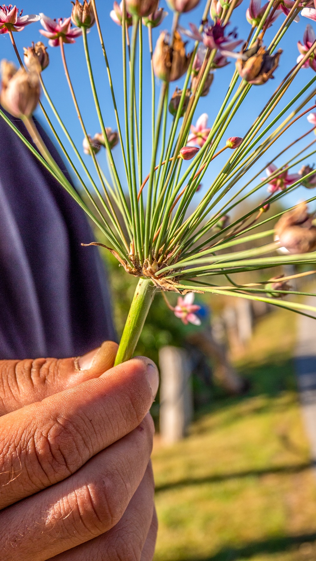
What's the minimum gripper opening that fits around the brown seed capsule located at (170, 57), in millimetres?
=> 10 mm
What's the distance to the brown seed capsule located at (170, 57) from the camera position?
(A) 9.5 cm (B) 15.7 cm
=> (B) 15.7 cm
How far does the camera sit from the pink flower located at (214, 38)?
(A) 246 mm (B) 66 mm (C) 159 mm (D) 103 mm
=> (C) 159 mm
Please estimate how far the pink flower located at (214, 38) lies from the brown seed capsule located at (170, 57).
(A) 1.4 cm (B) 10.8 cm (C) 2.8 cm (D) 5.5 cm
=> (A) 1.4 cm
